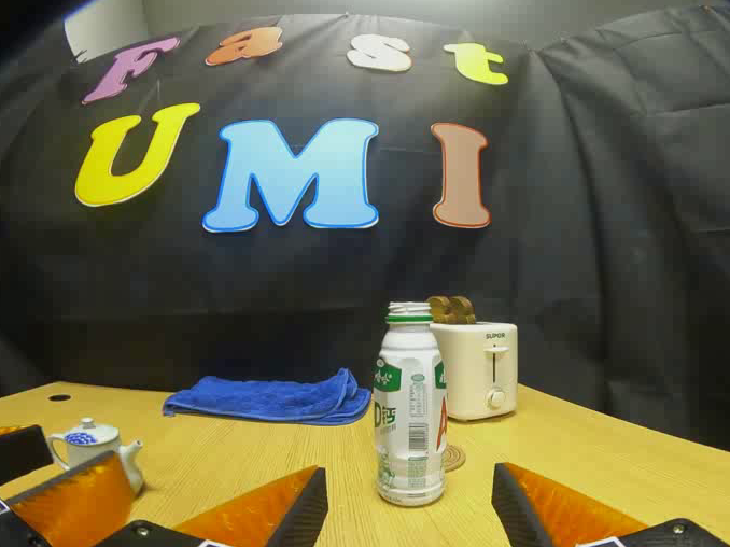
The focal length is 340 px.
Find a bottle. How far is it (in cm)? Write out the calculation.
Location: (408, 378)
Edge pixels: (373, 404), (446, 404)
Size in the image = 446 - 373 = 73 px
Physical size ≈ 5.8 cm
Distance = focal length × physical size / size in the image = 340 × 5.8 / 73 = 27.0 cm
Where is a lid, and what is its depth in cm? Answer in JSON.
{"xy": [403, 311], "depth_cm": 26.2}
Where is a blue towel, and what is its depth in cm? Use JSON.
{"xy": [326, 403], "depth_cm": 49.6}
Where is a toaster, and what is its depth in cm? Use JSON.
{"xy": [475, 344], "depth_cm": 46.9}
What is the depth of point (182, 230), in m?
0.547
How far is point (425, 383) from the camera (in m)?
0.255
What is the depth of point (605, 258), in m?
0.667
